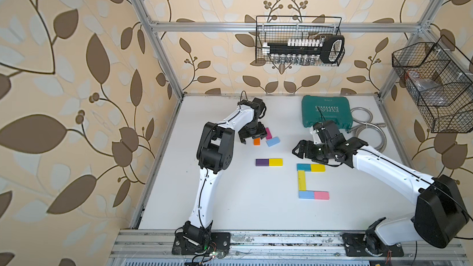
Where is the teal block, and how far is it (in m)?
(299, 167), 0.942 m
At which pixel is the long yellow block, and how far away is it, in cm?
(302, 174), 91.9 cm
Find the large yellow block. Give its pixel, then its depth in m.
(276, 162), 0.950 m
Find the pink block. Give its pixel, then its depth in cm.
(319, 195), 85.2 cm
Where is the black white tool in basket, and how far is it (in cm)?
(330, 49), 85.4 cm
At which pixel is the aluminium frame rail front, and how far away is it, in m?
(130, 244), 0.766 m
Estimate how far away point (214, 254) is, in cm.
72.7
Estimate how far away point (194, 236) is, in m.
0.649
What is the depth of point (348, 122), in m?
1.040
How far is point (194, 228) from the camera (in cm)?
64.8
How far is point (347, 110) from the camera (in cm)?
109.6
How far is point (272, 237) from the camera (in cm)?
77.0
